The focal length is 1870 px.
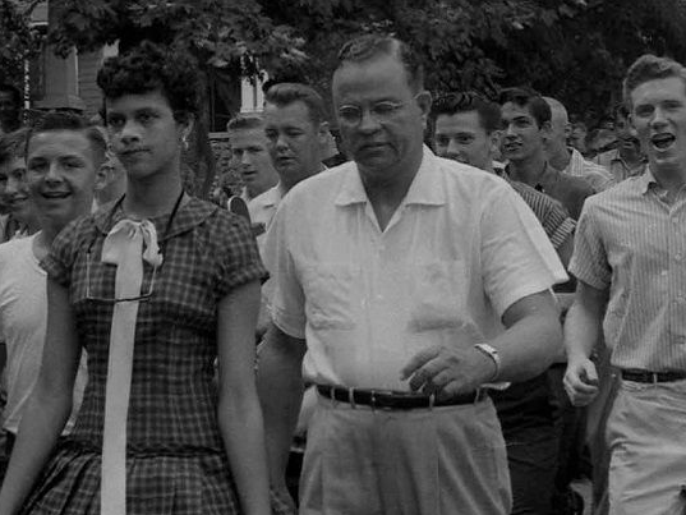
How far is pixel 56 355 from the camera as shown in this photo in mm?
4635

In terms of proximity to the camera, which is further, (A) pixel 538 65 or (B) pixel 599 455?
(A) pixel 538 65

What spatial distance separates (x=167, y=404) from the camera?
451 cm

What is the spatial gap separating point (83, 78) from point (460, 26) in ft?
43.2

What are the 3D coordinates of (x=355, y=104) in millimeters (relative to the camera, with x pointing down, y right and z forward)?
(-417, 34, 5099)

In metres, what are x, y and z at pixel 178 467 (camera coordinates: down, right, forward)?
(0.50, -0.39, 4.47)

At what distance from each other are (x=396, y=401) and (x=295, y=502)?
2.39 meters

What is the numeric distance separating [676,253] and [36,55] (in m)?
11.6

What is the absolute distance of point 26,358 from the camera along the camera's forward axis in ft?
18.4

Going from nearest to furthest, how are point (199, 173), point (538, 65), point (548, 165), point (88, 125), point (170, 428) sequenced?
point (170, 428)
point (88, 125)
point (199, 173)
point (548, 165)
point (538, 65)

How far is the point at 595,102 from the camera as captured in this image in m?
26.3

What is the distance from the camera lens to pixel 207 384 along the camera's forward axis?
4575mm

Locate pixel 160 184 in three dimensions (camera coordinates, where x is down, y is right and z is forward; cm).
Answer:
(-18, -46, 467)

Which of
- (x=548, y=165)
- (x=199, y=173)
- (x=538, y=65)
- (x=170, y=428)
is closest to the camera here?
(x=170, y=428)

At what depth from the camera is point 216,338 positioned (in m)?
4.59

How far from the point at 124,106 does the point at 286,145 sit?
308 centimetres

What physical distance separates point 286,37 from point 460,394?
1069 cm

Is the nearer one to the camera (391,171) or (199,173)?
(391,171)

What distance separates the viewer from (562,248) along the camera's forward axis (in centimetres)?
706

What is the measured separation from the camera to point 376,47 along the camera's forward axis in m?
5.14

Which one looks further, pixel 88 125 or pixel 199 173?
pixel 199 173

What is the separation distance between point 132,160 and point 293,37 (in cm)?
1115

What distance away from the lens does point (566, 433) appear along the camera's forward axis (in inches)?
294
